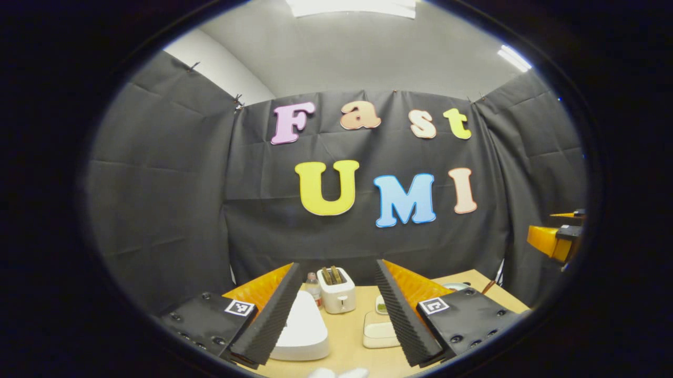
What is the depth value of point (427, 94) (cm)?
92.9 centimetres
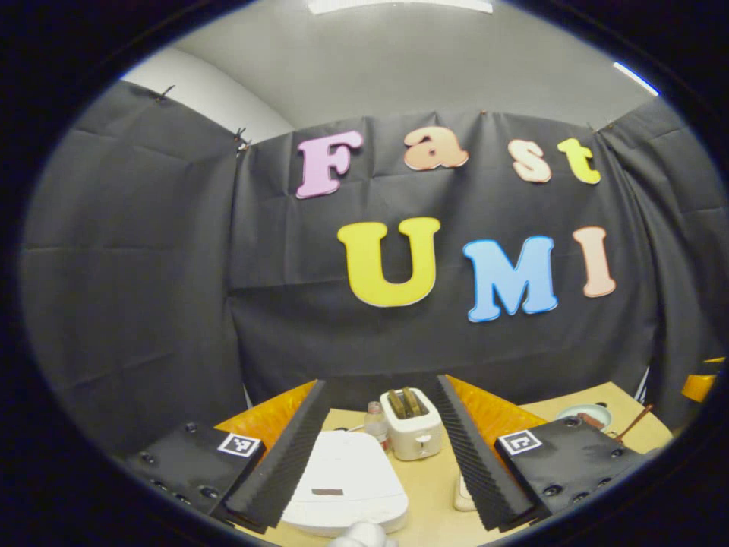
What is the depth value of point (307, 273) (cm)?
92.5 centimetres
